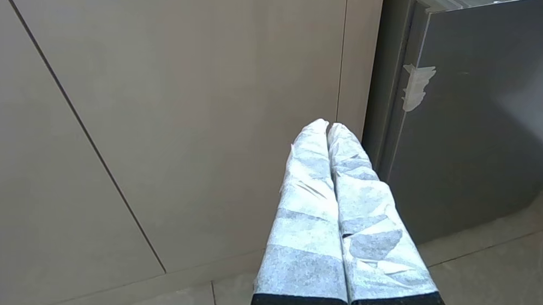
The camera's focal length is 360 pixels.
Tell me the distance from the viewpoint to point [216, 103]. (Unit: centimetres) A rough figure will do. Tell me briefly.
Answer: Looks like 62 cm.
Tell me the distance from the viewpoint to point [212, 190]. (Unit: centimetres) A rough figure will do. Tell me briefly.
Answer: Looks like 77 cm.
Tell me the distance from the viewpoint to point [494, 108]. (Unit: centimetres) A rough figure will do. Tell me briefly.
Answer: Looks like 71 cm.
